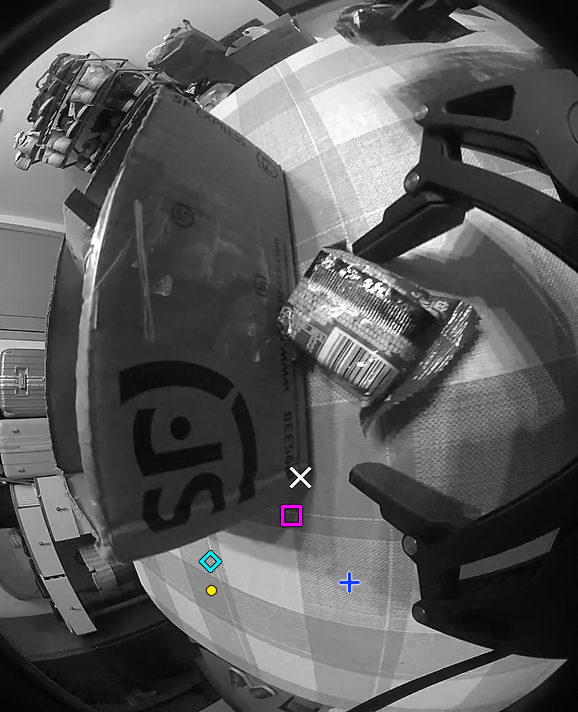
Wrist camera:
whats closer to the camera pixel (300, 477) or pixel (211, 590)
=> pixel (300, 477)
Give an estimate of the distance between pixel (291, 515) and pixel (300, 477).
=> approximately 3.4cm
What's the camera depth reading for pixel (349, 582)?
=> approximately 11.1cm
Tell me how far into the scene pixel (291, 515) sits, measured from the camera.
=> approximately 13.6cm
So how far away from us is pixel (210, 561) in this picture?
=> approximately 18.0cm
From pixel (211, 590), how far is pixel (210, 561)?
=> approximately 4.3cm
